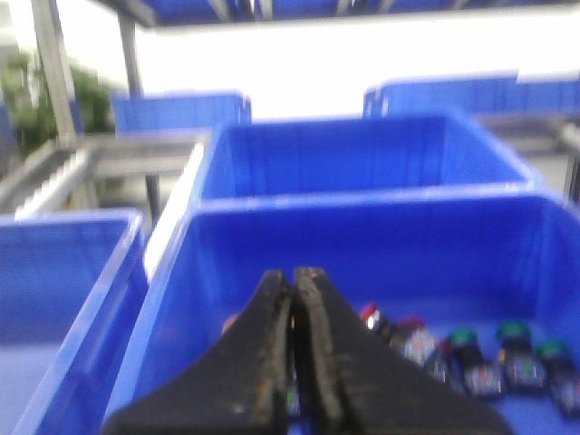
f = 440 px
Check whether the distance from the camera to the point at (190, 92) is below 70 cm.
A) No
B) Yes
A)
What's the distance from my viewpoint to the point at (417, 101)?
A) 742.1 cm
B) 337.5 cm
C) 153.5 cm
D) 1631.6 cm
C)
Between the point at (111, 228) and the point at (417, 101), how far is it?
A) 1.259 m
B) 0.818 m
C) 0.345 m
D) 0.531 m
A)
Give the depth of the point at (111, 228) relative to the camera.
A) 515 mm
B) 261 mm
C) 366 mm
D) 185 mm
A)
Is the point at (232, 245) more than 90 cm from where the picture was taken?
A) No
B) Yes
A)
